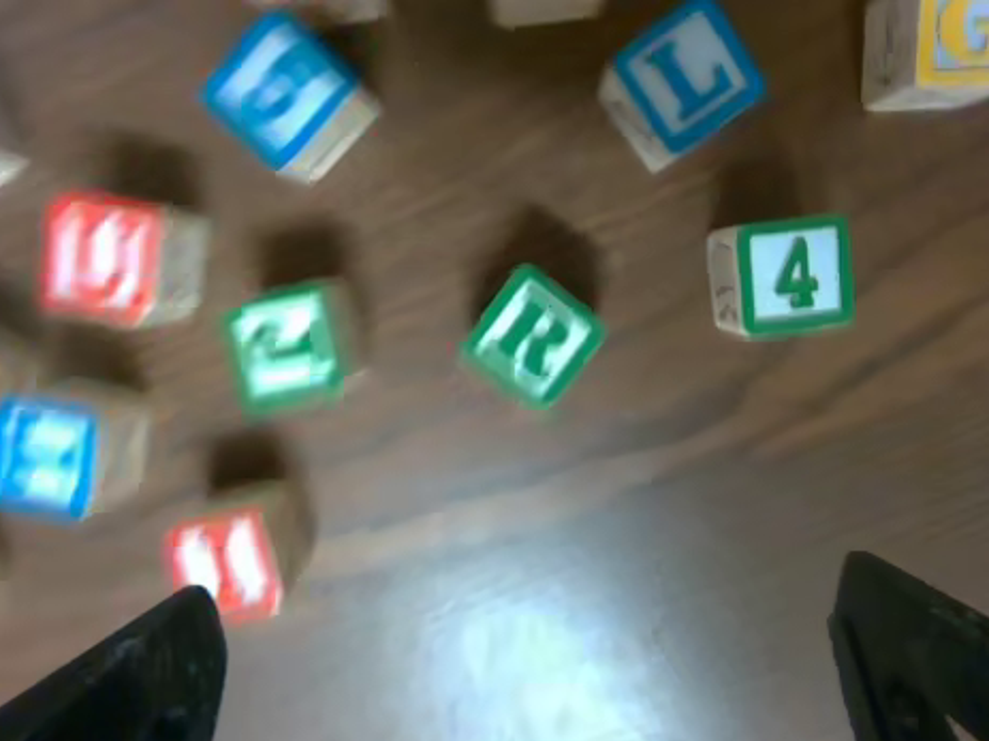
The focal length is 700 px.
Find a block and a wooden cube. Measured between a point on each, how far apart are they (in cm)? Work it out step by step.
Block: at (289, 99), depth ~ 18.1 cm
Wooden cube: at (949, 45), depth ~ 17.3 cm
Difference across the image ~ 16.9 cm
Depth difference = 18.1 - 17.3 = 0.8 cm
Total distance = sqrt(difference across the image**2 + depth difference**2) = sqrt(16.9**2 + 0.8**2) = 16.9 cm
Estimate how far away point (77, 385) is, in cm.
22.3
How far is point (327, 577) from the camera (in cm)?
23.3
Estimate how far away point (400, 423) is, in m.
0.22
